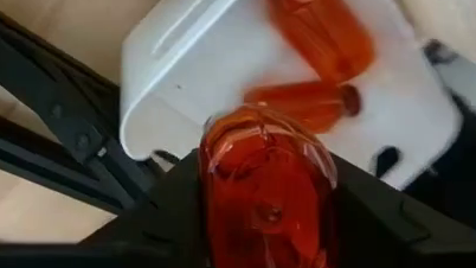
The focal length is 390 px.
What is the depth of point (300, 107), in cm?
27.7
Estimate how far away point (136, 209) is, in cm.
6.9
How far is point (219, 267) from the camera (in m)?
0.079
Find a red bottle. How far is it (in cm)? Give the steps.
Location: (317, 25)
Edge pixels: (293, 45), (345, 4)
Apparent span = sqrt((345 - 293)^2 + (45 - 4)^2) = 66 px
Real span: about 4.2 cm
Depth = focal length * real span / apparent span = 390 * 4.2 / 66 = 24.8 cm
